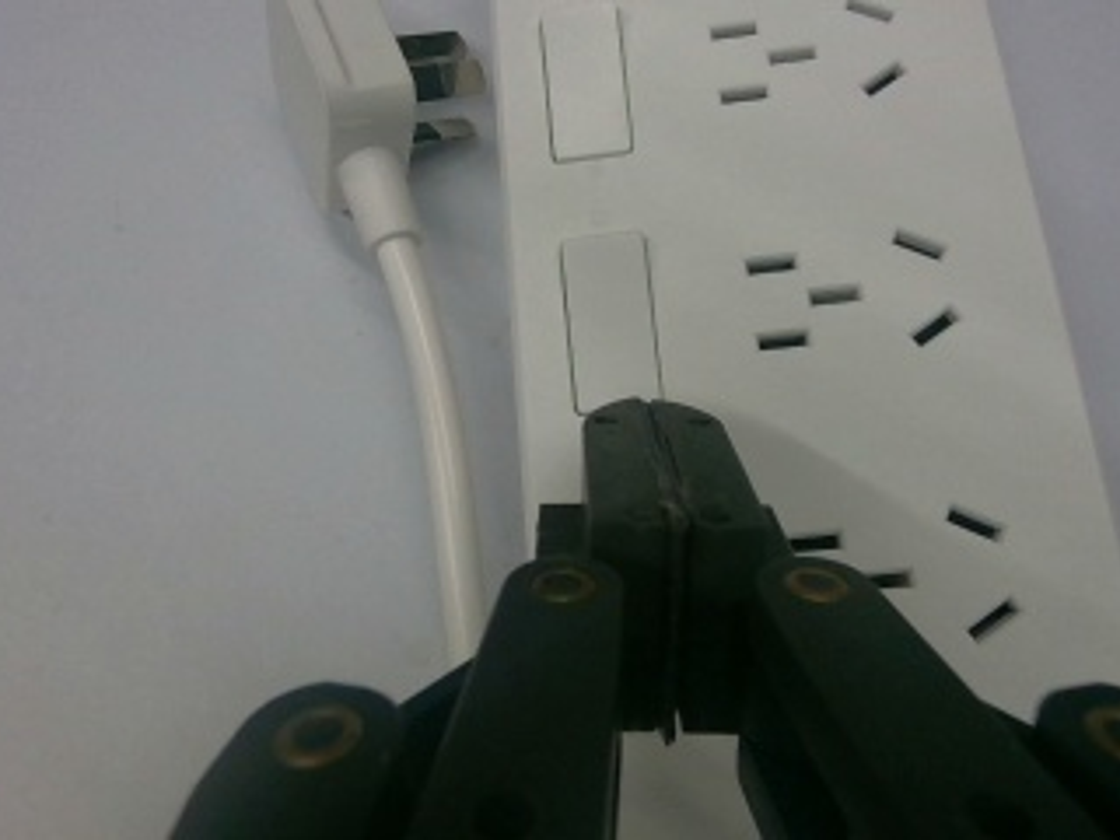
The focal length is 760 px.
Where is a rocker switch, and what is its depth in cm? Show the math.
Location: (610, 323)
Edges: (569, 326), (652, 318)
Span in pixels = √((652 - 569)² + (326 - 318)²) = 83 px
Physical span ≈ 1.3 cm
Distance = focal length · physical span / span in pixels = 760 · 1.3 / 83 = 11.9 cm
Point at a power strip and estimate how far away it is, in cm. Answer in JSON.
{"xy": [817, 264], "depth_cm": 12.0}
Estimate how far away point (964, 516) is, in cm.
11.1
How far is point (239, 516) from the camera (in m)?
0.15
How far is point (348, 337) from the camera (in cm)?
15.3
